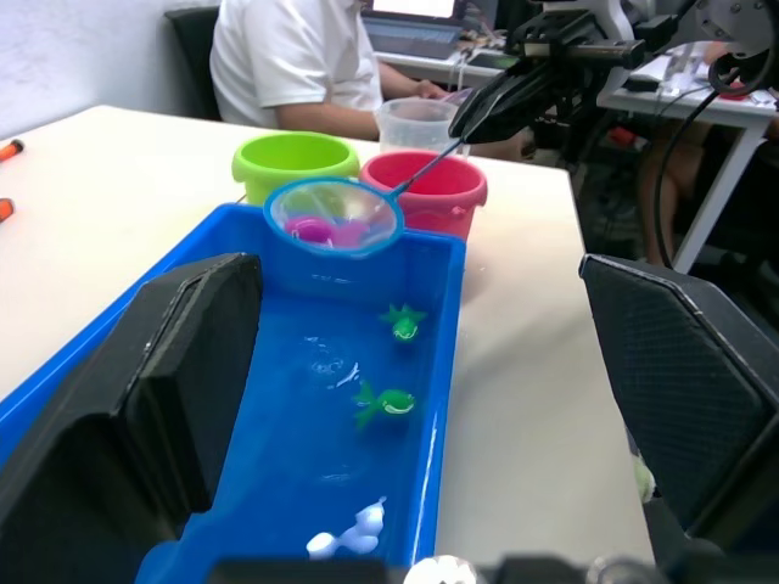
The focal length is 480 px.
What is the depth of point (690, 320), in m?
0.07
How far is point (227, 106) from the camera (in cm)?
96.1
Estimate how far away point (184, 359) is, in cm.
6.0
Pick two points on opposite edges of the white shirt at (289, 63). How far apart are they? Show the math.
True size ≈ 34.8 cm
Opposite edges: (211, 63), (377, 63)
Size in the image = 377 - 211 = 166 px
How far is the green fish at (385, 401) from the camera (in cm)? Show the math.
True size ≈ 3.4 cm
Opposite edges: (360, 405), (414, 398)
Size in the image = sqrt((414 - 360)^2 + (405 - 398)^2) = 54 px
Depth = focal length * true size / size in the image = 480 * 3.4 / 54 = 30.2 cm
